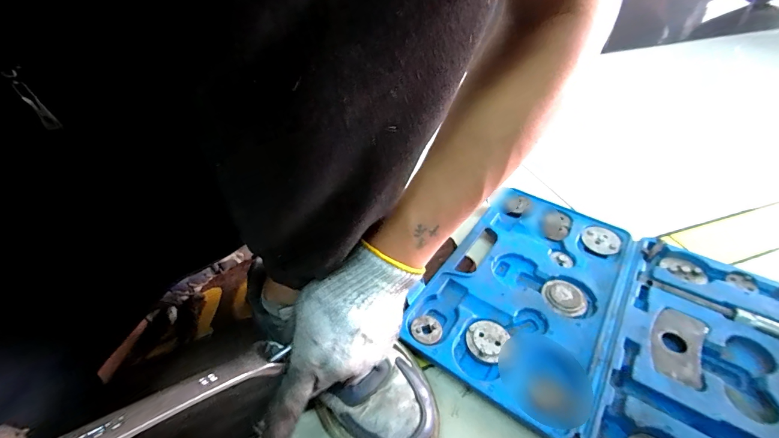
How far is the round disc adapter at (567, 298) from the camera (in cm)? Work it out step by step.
Endpoints: (547, 281), (583, 314)
True size ≈ 6.1 cm
Size in pixels = sqrt((583 - 547)^2 + (314 - 281)^2) = 49 px
Focal length ≈ 360 px
Distance from the camera = focal length * true size / size in pixels = 360 * 6.1 / 49 = 44.8 cm
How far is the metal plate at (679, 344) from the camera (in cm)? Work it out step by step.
Endpoints: (680, 311), (680, 383)
True size ≈ 7.9 cm
Size in pixels = 383 - 311 = 72 px
Distance from the camera = focal length * true size / size in pixels = 360 * 7.9 / 72 = 39.5 cm
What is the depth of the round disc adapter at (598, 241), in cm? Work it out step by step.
Endpoints: (580, 234), (621, 247)
True size ≈ 6.2 cm
Size in pixels = sqrt((621 - 580)^2 + (247 - 234)^2) = 43 px
Distance from the camera = focal length * true size / size in pixels = 360 * 6.2 / 43 = 51.9 cm
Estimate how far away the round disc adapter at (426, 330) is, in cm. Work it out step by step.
Endpoints: (410, 329), (442, 329)
True size ≈ 3.8 cm
Size in pixels = 442 - 410 = 32 px
Distance from the camera = focal length * true size / size in pixels = 360 * 3.8 / 32 = 42.8 cm
